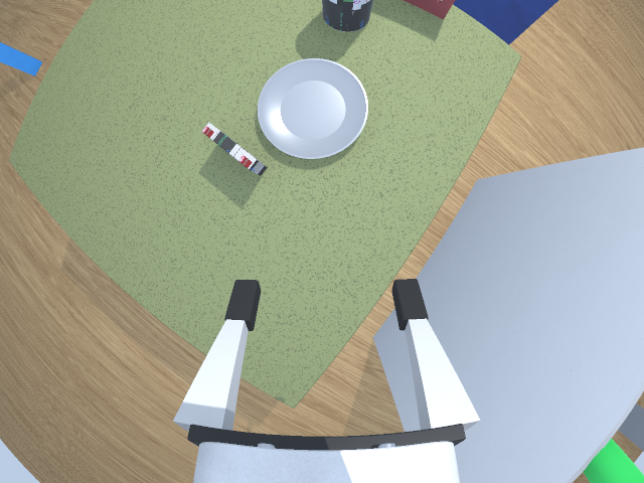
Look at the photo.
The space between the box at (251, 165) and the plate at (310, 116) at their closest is 29 mm.
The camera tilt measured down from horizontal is 84°.
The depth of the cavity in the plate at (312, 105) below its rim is 15 mm.
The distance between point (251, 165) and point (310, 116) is 120 mm.
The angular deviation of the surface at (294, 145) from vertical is 63°.
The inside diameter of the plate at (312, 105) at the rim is 146 mm.
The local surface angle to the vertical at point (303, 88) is 89°.
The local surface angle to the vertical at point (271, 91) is 60°.
